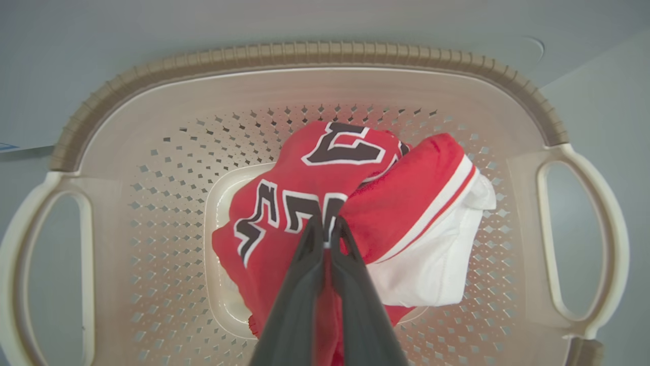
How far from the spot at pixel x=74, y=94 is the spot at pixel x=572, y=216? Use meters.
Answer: 0.544 meters
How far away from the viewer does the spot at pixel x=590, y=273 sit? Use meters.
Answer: 0.337 meters
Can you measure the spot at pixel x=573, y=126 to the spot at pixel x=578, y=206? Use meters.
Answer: 0.114 meters
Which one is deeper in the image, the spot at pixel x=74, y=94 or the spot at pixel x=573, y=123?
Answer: the spot at pixel x=573, y=123
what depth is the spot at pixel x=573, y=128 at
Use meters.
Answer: 0.335 meters
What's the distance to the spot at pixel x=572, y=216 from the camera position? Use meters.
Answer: 0.331 meters
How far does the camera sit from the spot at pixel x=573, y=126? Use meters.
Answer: 0.336 meters
